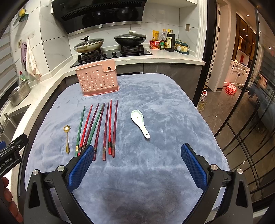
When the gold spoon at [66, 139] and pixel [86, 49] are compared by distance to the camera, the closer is the gold spoon at [66, 139].
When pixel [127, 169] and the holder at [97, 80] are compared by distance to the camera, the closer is pixel [127, 169].
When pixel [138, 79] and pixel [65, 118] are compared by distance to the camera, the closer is pixel [65, 118].
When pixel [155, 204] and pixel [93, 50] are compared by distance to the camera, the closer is pixel [155, 204].
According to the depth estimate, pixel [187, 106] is 39.3 centimetres from the camera.
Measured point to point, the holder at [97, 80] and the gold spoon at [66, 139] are 28.8 centimetres apart.
